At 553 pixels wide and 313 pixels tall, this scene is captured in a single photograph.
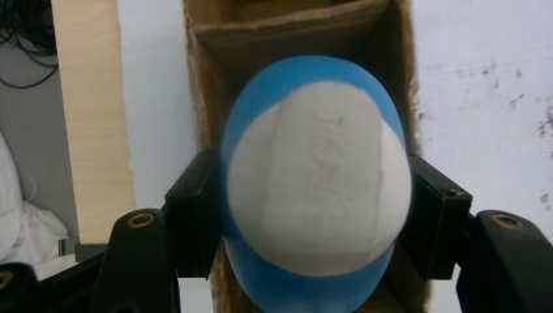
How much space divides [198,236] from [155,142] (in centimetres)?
25.4

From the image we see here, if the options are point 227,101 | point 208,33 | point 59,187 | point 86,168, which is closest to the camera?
point 208,33

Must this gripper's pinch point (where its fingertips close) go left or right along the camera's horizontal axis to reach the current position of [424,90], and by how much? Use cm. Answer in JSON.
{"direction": "right", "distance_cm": 13.8}

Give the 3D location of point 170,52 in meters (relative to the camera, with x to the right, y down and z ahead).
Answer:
(-0.113, -0.111, 0.300)

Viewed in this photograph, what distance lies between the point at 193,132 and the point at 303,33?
0.617ft

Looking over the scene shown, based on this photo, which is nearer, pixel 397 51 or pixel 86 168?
pixel 397 51

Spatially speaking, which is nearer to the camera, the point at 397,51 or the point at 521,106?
the point at 397,51

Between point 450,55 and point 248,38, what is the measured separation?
23.6cm

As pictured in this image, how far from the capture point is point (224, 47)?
14.5cm

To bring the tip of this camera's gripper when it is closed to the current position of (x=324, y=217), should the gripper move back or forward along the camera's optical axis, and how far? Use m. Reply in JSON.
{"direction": "back", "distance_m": 0.044}

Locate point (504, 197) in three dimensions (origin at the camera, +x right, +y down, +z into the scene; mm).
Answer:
(225, 40, 278)

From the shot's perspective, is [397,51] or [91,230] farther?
[91,230]

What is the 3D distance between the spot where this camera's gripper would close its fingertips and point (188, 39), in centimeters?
7.8

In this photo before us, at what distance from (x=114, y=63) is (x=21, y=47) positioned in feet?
3.480

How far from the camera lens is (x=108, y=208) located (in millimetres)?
318

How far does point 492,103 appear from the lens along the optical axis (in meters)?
0.278

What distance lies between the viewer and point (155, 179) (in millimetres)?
304

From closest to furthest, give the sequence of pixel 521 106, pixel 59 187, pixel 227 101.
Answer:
pixel 227 101 < pixel 521 106 < pixel 59 187

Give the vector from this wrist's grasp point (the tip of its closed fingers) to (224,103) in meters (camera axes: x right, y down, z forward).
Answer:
(-0.040, -0.038, 0.051)

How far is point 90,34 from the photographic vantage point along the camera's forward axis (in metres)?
0.317

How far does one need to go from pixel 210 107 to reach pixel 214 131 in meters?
0.012

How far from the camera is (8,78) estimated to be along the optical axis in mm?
1024

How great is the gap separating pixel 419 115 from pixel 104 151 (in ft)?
1.114

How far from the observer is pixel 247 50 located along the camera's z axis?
0.153 m

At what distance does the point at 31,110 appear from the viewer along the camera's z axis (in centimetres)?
101.7

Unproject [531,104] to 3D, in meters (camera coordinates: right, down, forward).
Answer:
(0.250, -0.051, 0.276)

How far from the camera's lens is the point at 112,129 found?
315 millimetres
